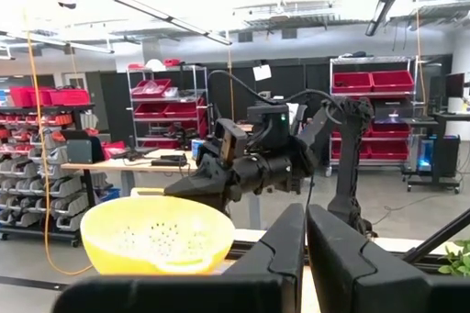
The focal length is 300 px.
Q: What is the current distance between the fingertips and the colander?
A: 25.4 centimetres
